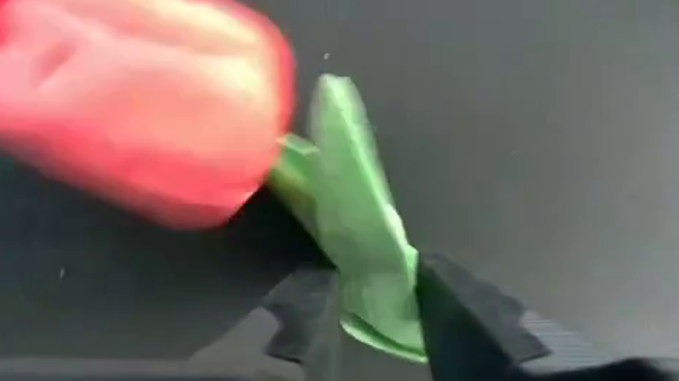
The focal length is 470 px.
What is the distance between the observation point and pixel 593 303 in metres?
0.152

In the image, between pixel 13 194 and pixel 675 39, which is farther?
pixel 675 39

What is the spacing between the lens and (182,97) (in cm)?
7.1

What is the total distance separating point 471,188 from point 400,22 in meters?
0.046

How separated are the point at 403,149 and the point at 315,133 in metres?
0.025

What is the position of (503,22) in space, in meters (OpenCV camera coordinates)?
(0.038, -0.039, 0.108)

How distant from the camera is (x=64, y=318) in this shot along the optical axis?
0.310ft

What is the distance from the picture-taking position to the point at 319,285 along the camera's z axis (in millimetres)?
82

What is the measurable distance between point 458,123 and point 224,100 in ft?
0.198

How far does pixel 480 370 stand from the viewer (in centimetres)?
7.2

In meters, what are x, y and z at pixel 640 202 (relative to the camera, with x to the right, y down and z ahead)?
(0.094, 0.004, 0.144)

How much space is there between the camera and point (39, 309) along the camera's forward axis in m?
0.092

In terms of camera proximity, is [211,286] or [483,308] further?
[211,286]

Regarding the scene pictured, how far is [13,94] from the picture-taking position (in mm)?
64

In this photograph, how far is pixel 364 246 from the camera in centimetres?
9.5

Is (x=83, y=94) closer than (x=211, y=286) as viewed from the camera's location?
Yes

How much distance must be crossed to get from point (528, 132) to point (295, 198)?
0.214 feet

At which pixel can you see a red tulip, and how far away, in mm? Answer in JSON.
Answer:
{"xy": [113, 85], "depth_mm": 67}
